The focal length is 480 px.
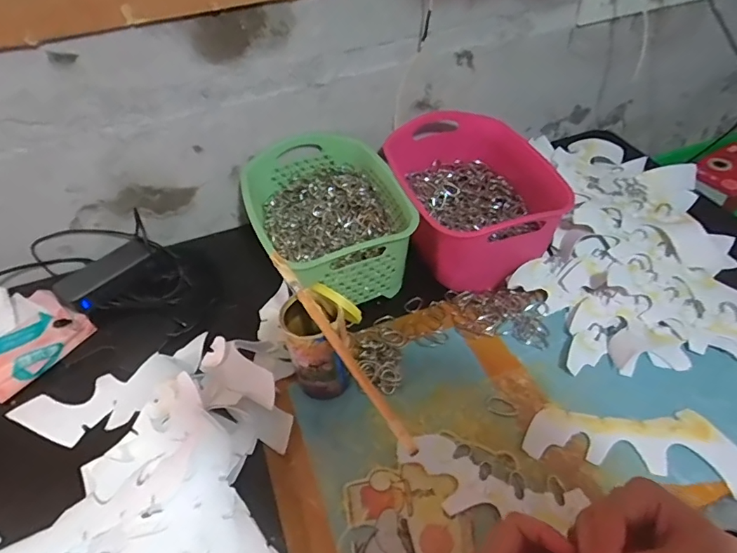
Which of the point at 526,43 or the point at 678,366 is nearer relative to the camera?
the point at 678,366

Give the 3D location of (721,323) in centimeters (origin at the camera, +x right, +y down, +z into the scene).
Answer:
(43.4, 5.8, 58.9)

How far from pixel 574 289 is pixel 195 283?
0.515 metres

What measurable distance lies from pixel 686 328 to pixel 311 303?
1.512 ft

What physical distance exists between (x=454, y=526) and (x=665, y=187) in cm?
59.6

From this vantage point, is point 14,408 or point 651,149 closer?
point 14,408

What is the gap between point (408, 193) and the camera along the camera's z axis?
24.22 inches

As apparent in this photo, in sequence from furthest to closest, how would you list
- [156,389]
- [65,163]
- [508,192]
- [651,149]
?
[651,149], [508,192], [65,163], [156,389]

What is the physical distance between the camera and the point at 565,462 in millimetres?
486

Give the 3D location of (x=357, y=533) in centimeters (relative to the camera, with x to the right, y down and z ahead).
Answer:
(-1.0, 24.2, 45.1)

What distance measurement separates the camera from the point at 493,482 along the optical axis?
471 millimetres

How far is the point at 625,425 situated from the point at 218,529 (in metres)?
0.422

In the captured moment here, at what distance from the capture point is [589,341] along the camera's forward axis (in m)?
0.584

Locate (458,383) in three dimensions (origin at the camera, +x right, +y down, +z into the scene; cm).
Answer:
(10.6, 12.6, 56.4)

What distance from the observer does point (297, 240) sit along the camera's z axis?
26.73 inches

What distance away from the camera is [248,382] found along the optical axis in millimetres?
526

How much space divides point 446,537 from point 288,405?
21.7 cm

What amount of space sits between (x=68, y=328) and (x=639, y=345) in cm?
70.6

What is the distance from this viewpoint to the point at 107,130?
24.73 inches

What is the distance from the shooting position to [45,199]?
659mm

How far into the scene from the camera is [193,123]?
2.167ft

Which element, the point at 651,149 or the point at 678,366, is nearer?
the point at 678,366

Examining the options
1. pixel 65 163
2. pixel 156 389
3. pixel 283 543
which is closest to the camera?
pixel 283 543
